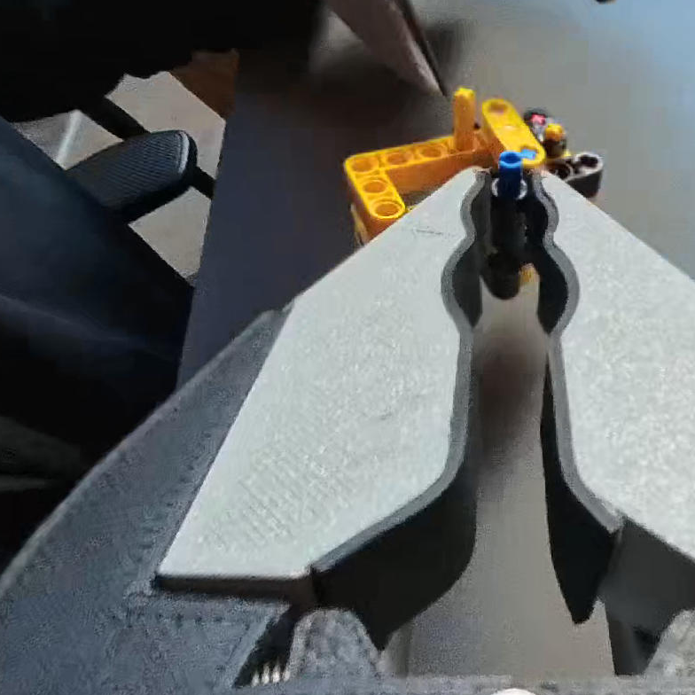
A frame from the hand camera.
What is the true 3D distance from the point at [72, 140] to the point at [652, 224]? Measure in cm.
about 241.5 cm

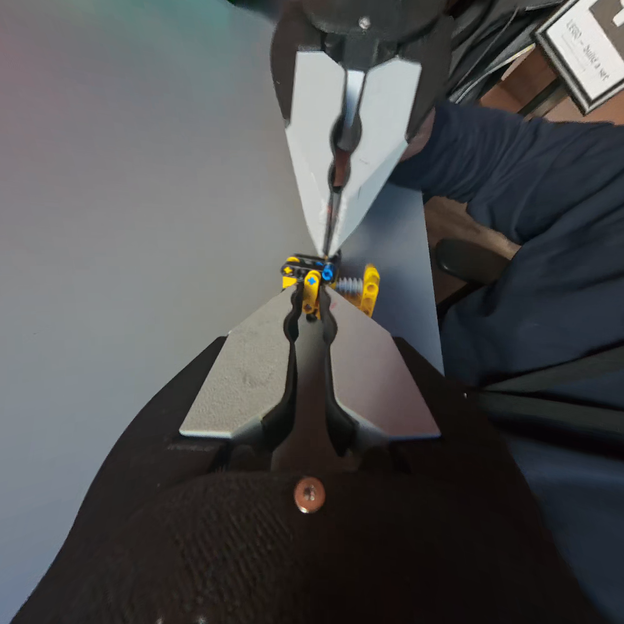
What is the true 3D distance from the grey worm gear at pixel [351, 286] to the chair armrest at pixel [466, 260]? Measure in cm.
about 40.3 cm

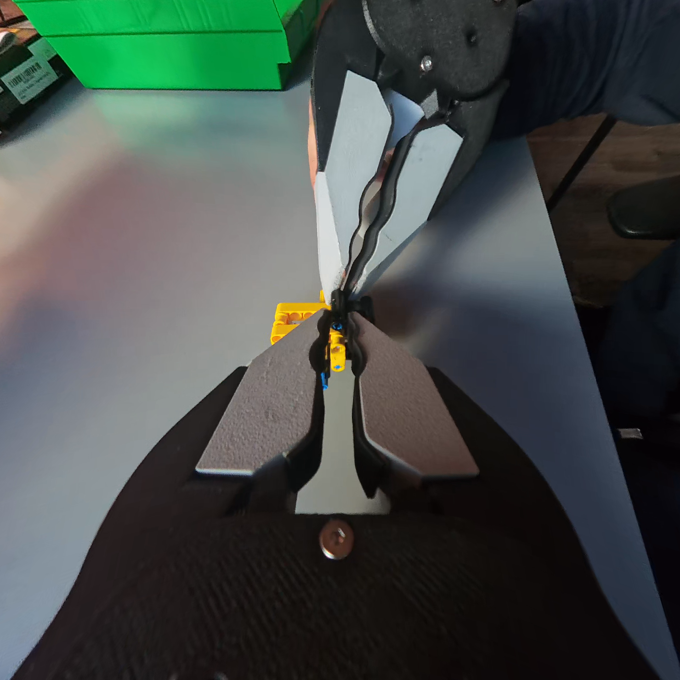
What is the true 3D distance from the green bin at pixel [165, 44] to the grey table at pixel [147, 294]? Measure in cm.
about 29.7 cm

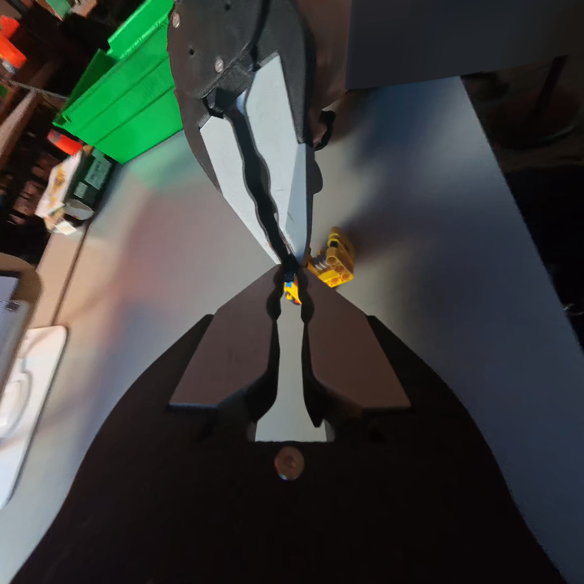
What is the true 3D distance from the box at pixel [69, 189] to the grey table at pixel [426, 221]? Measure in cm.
about 57.2 cm

